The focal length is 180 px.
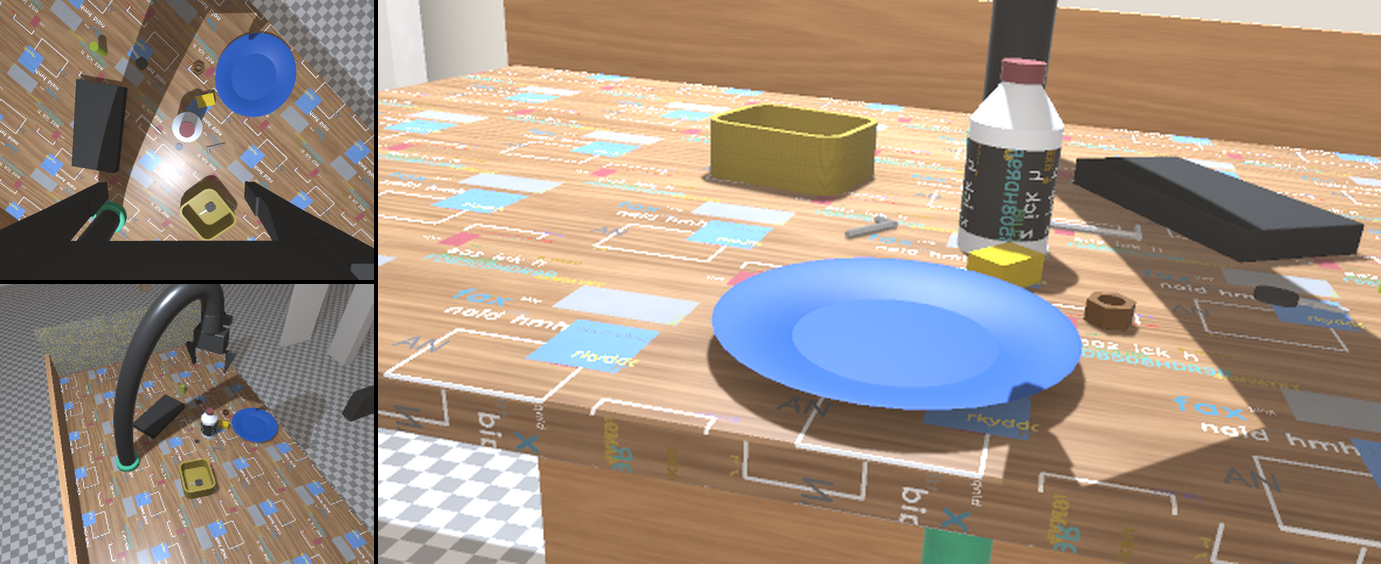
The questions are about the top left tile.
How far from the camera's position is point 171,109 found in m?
0.469

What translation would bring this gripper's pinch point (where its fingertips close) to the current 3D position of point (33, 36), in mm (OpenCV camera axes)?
(-365, -290, 306)

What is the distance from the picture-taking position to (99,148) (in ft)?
1.530

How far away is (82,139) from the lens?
18.23 inches

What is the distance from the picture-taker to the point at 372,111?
133.5 centimetres

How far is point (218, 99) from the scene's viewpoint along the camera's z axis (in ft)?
1.515

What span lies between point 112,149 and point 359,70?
171.1 centimetres

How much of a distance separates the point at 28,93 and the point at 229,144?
1.774 ft

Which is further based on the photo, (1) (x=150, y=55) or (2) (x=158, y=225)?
(2) (x=158, y=225)

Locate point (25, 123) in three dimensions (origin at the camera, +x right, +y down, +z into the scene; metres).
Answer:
(-0.431, -0.044, 0.483)

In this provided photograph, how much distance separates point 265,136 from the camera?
477mm

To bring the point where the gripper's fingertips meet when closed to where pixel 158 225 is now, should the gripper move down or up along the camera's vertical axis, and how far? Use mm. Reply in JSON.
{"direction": "down", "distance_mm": 214}

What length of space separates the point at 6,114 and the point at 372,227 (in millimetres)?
1060

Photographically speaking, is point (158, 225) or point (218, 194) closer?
point (218, 194)

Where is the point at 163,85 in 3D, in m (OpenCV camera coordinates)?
(-0.058, -0.139, 0.458)

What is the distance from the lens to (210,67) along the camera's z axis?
0.448 m

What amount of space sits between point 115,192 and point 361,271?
53.4cm

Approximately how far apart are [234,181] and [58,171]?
1.612 feet

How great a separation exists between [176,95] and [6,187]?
21.75 inches

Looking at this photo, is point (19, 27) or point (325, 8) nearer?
point (19, 27)

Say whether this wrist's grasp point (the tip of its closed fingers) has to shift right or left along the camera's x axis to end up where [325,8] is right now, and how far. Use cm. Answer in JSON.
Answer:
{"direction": "right", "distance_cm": 93.8}

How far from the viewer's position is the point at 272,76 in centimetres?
44.5

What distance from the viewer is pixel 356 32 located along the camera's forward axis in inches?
48.77

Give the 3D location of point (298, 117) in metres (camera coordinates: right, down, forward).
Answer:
(0.286, -0.058, 0.466)

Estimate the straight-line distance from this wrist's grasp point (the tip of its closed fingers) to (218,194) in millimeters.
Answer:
352
